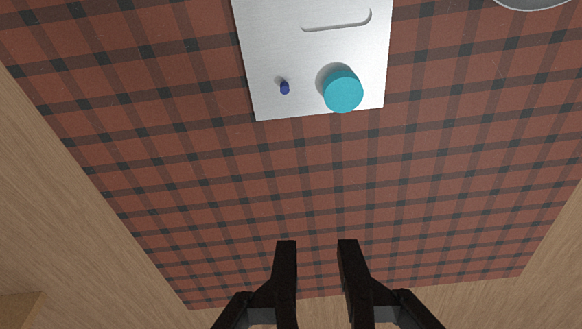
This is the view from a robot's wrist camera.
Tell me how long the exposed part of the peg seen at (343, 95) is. 0.02 metres
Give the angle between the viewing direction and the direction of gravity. 41°
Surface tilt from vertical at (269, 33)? 90°
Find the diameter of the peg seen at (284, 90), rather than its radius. 0.01 metres
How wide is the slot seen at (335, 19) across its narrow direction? 0.02 metres
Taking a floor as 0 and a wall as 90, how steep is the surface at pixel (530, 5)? 81°
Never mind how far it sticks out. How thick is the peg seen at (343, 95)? 0.05 metres
